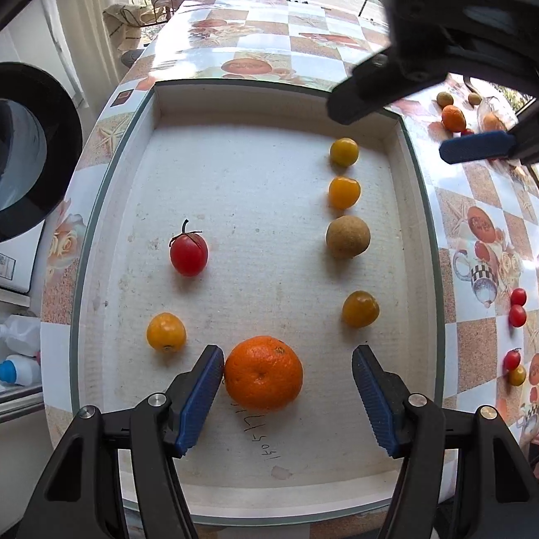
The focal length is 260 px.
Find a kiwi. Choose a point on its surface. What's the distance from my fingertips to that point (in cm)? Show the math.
Where the fingertips would meet: at (287, 350), depth: about 13.1 cm
Kiwi: at (348, 234), depth: about 14.2 cm
Forward = object depth - fingertip depth = 14.2 - 13.1 = 1.1 cm
Right of the fingertips: about 3.5 cm
Down from the fingertips: about -6.2 cm
Total distance = sqrt(forward^2 + right^2 + down^2) = sqrt(1.1^2 + 3.5^2 + (-6.2)^2) = 7.2 cm
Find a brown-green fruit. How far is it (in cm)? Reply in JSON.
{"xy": [445, 98], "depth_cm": 23.1}
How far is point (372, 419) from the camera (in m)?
0.082
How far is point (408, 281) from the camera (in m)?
0.170
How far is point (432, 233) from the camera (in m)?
0.148
